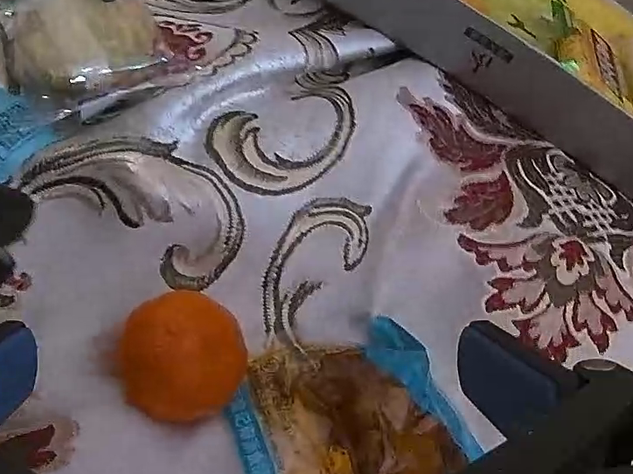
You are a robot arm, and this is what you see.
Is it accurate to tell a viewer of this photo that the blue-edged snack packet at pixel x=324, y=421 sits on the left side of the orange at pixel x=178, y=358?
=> no
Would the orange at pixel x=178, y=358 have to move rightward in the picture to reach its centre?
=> yes
